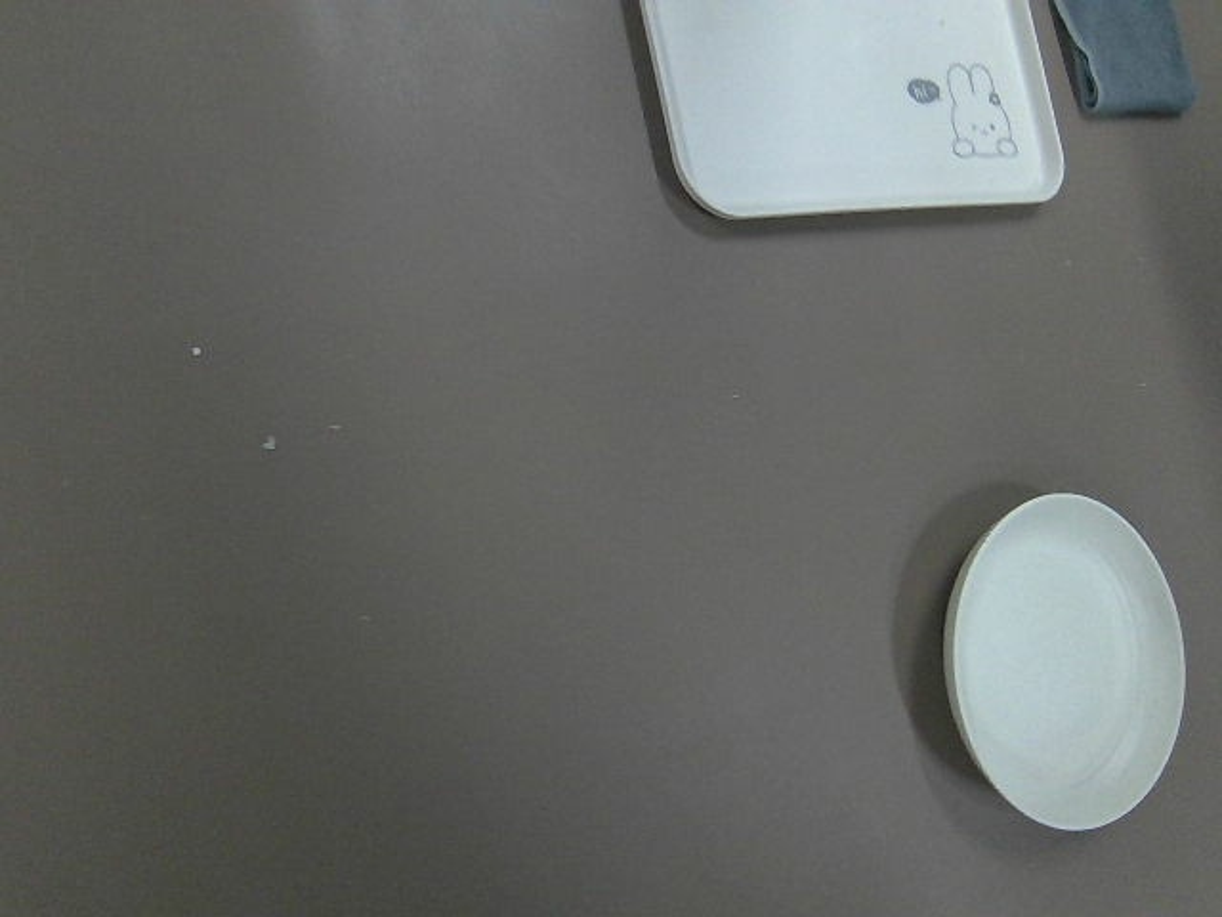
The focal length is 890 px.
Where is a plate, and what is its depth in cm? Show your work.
Pixel: (1062, 621)
Edge pixels: (1065, 495), (1065, 828)
Size in the image = 828 − 495 = 333 px
Physical size ≈ 19.7 cm
Depth = focal length × physical size ÷ size in the image = 890 × 19.7 ÷ 333 = 52.7 cm
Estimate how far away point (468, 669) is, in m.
0.409
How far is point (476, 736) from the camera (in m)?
0.407
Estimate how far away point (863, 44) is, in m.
0.556
